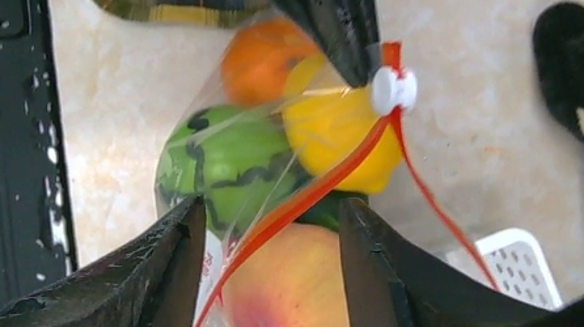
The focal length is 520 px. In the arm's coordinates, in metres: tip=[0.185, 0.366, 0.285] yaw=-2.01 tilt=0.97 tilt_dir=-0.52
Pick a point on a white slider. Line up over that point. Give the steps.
White slider: at (393, 92)
Going straight down, the gripper lands at: (238, 186)
Error right in the image ≈ 0.038 m
Error up in the image ≈ 0.032 m
Image right, in the arm's axes = (cos(yaw), sin(yaw)) = (cos(-2.01), sin(-2.01)) = (-0.425, -0.905)
Image up, in the arm's axes = (-sin(yaw), cos(yaw)) = (0.905, -0.425)
Move = error right · image right + error up · image up = 0.038 · (-0.425, -0.905) + 0.032 · (0.905, -0.425) = (0.013, -0.048) m
Target = tip + move = (0.185, 0.366) + (0.013, -0.048) = (0.198, 0.318) m
Distance to move = √(0.013² + (-0.048)²) = 0.050 m
Lined up already (within 0.02 m)? 0.050 ≥ 0.02, so no
